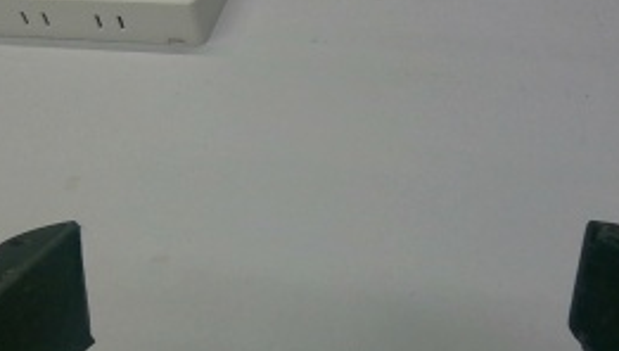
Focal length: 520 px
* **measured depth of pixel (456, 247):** 18 centimetres
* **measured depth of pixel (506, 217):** 19 centimetres
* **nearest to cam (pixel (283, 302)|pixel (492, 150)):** pixel (283, 302)
